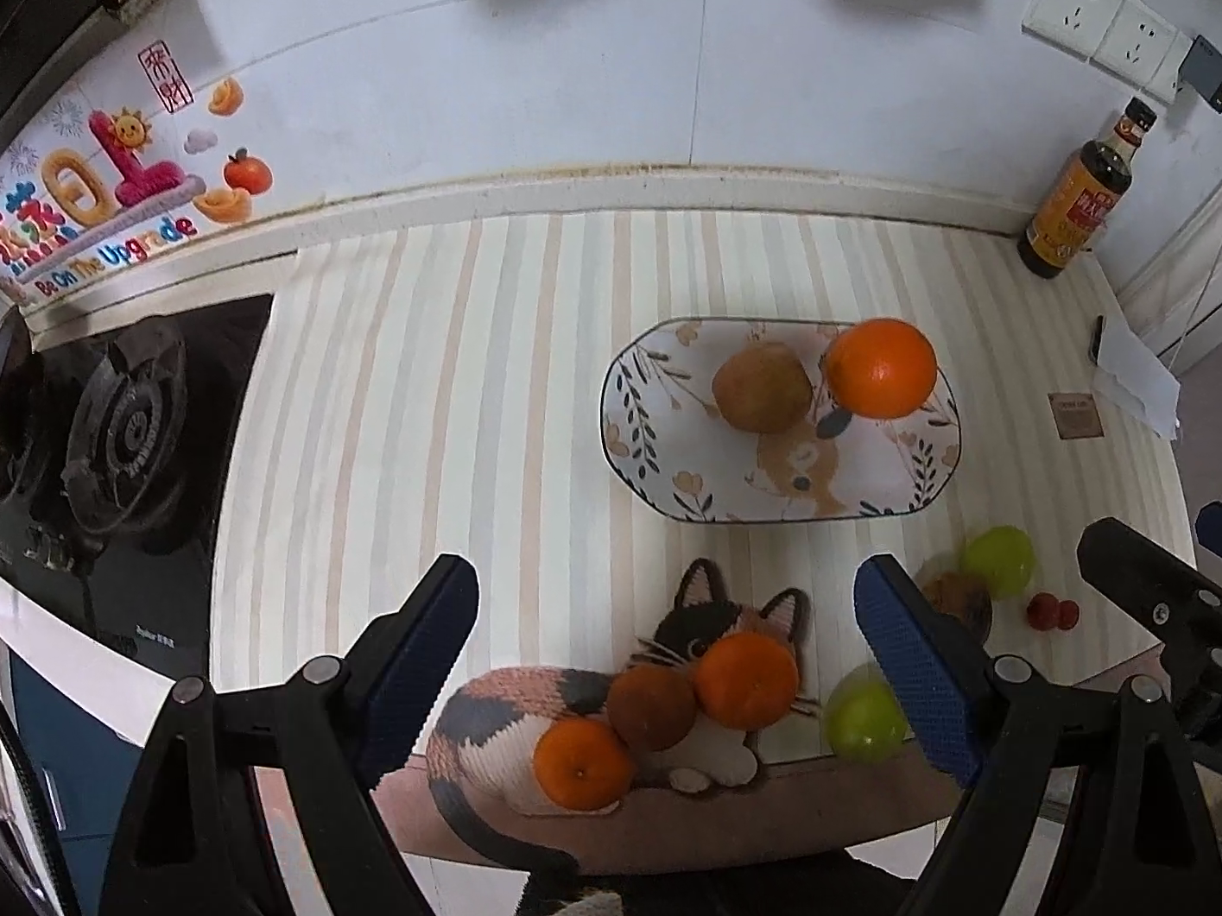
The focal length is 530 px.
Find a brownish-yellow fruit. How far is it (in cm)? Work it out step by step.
Pixel: (762, 392)
Opposite edges: (722, 415), (802, 366)
Apparent size = sqrt((802 - 722)^2 + (415 - 366)^2) = 94 px
Real size ≈ 6.3 cm
Depth = focal length * real size / apparent size = 530 * 6.3 / 94 = 35.5 cm
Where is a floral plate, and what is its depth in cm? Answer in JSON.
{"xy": [839, 466], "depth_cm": 37.4}
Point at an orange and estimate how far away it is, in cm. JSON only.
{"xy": [883, 365], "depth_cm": 33.5}
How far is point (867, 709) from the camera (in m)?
0.274
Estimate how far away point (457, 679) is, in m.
0.312
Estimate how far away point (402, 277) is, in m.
0.443
